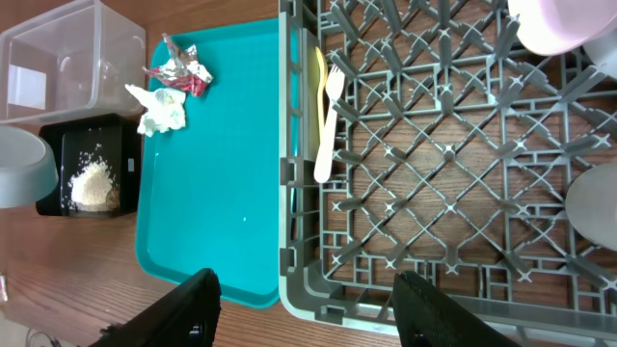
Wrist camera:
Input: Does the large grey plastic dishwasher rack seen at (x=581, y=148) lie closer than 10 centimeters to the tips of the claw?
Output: No
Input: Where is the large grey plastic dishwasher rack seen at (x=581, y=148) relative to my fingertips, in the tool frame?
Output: Right by 24.8 centimeters; down by 2.6 centimeters; forward by 19.3 centimeters
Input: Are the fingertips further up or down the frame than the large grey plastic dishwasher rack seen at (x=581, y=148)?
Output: Down
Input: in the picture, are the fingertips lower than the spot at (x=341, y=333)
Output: No
